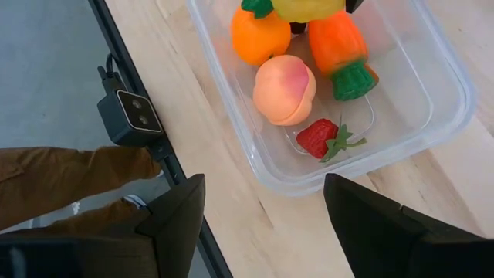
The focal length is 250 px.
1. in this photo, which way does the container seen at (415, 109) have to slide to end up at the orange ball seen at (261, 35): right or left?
left
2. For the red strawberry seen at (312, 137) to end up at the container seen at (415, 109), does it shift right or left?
right
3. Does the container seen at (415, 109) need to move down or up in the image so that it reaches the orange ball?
up
